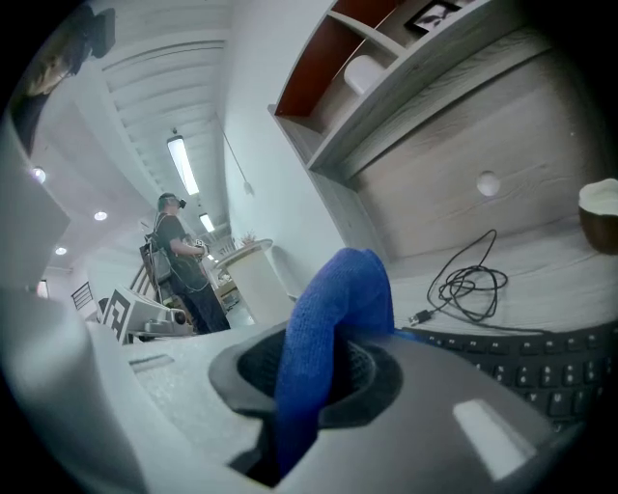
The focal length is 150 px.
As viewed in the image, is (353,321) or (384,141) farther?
(384,141)

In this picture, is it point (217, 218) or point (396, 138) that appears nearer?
point (396, 138)

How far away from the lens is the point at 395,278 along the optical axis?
30.8 cm

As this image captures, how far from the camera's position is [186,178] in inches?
64.54

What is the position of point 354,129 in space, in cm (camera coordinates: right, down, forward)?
(9.4, -24.5, 25.2)

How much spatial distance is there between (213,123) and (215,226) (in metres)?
3.075

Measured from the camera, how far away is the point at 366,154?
1.075 ft

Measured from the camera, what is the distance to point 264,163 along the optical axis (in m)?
0.913

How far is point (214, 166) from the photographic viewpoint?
2.158 m

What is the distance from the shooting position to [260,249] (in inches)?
39.88

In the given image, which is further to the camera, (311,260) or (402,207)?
(311,260)

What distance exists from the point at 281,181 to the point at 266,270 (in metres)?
0.611

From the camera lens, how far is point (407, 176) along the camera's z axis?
0.290 metres

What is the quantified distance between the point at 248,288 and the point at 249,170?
99.9 centimetres

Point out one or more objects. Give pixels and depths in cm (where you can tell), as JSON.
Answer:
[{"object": "cable", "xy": [468, 285]}, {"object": "person", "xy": [181, 256]}, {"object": "cloth", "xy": [333, 309], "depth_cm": 7.9}, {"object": "keyboard", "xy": [542, 359]}]

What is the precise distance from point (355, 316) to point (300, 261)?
3.301 ft

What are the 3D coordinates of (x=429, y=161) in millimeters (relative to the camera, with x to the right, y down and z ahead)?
(258, -183, 237)

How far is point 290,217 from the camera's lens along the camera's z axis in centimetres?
94.4
